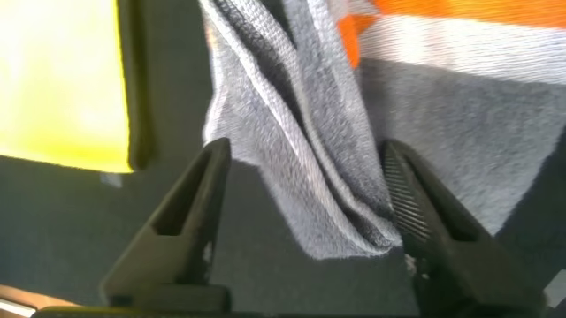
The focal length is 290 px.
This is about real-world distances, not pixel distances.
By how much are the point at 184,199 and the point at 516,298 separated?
0.094 m

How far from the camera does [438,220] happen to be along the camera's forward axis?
0.307ft

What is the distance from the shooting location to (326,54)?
14.1cm

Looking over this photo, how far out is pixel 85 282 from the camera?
28.0 cm

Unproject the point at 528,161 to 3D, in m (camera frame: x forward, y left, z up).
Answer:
(0.153, -0.134, 0.001)

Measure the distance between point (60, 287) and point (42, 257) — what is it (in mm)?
39

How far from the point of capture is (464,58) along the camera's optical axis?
5.53 inches

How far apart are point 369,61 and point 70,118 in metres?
0.198

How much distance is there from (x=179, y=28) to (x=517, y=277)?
0.187m

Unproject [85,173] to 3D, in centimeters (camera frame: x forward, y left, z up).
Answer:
(22.6, 15.5, -0.9)

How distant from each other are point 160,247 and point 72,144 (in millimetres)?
175

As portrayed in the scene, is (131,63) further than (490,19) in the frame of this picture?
Yes

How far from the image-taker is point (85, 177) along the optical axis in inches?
8.93

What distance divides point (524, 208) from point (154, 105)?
23.4cm

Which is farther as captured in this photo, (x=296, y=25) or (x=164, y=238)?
(x=296, y=25)

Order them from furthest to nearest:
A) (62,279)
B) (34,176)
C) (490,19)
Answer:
(62,279) > (34,176) > (490,19)

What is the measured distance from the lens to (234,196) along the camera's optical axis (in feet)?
0.668

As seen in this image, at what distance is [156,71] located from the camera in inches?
7.09

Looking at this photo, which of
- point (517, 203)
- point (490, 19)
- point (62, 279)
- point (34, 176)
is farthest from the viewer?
point (62, 279)

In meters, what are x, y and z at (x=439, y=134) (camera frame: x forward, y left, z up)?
(0.154, -0.086, 0.015)

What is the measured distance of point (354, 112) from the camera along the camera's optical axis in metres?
0.147

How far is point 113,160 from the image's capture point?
19.9cm

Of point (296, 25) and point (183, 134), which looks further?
point (183, 134)
